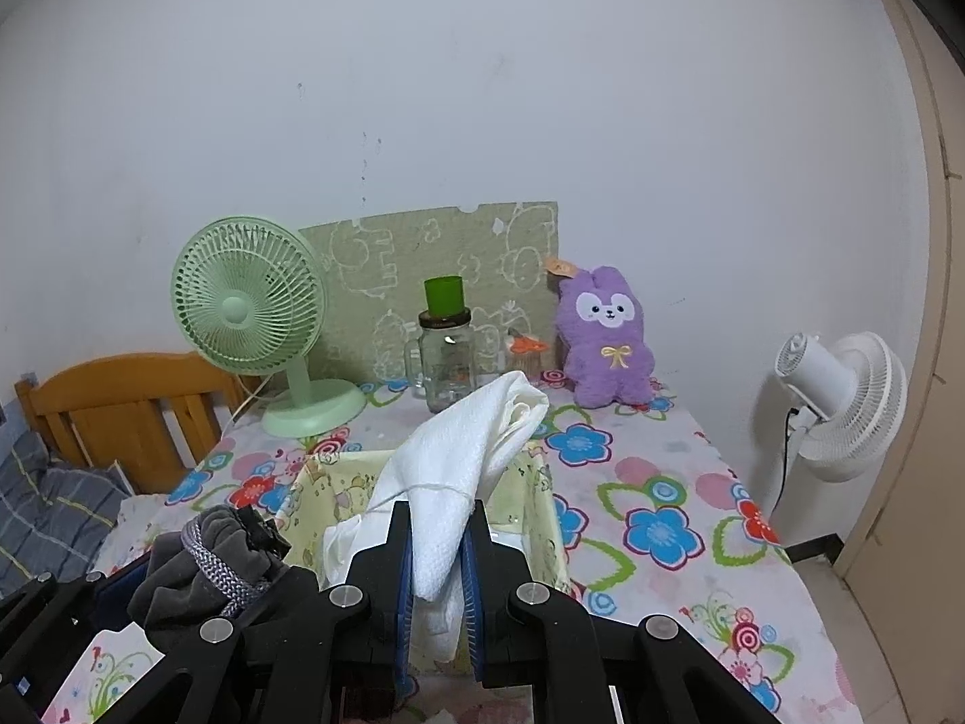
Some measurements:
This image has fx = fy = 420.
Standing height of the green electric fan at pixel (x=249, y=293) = 30 cm
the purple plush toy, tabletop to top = 16 cm
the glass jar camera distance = 57 cm
